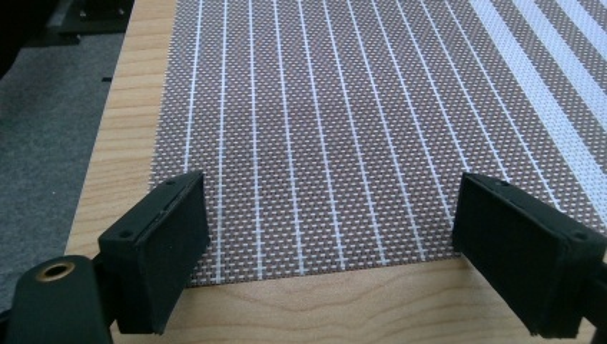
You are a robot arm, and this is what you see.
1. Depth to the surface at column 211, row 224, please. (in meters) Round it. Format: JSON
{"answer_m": 0.10}
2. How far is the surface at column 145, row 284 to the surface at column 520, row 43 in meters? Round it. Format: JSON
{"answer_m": 0.18}
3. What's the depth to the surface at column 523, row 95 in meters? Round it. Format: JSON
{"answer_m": 0.13}
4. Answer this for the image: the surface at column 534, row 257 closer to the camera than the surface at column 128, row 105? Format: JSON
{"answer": true}
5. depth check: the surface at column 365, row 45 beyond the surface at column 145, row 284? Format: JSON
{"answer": true}
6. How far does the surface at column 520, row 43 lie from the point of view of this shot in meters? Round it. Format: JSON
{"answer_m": 0.15}
